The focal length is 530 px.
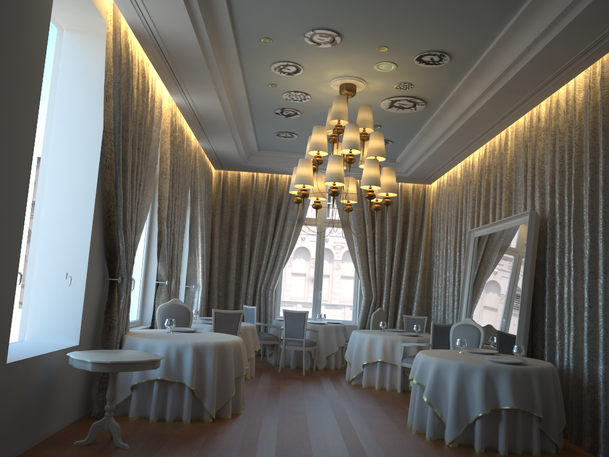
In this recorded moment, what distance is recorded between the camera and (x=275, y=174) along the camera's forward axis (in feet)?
39.5

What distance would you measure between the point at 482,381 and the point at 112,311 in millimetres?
3950

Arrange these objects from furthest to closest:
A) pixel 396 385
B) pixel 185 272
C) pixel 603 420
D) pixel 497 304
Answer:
pixel 185 272
pixel 396 385
pixel 497 304
pixel 603 420

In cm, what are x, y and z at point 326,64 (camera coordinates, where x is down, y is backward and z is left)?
(-208, -671, -28)

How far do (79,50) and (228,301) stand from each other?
692 cm

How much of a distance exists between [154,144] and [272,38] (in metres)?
2.24

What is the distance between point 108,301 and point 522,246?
16.8 feet

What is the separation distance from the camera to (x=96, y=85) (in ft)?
18.4

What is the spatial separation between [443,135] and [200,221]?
4804 millimetres

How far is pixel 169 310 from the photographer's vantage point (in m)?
7.34

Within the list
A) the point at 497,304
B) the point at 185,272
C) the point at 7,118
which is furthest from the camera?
the point at 185,272

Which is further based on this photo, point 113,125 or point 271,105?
point 271,105

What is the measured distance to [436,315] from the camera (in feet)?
36.9

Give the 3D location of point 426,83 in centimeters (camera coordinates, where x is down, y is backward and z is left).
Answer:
(-195, -708, -164)

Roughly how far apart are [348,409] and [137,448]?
2.95m

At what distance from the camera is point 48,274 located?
17.6 ft

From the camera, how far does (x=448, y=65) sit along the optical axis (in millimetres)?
6502

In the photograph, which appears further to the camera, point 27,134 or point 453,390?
point 453,390

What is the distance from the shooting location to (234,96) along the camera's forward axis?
25.8 ft

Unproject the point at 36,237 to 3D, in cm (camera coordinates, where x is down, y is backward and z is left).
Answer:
(9, -539, 274)

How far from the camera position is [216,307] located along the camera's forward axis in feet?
37.9

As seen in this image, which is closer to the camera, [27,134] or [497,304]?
[27,134]

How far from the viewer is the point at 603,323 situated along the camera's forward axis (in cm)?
535
